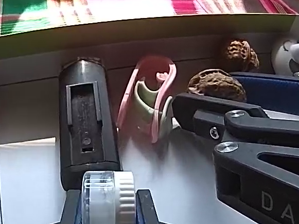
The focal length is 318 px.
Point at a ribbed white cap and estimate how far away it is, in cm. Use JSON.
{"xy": [109, 205], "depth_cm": 10.6}
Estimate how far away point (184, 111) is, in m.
0.15
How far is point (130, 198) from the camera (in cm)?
10.8
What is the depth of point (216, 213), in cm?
13.6
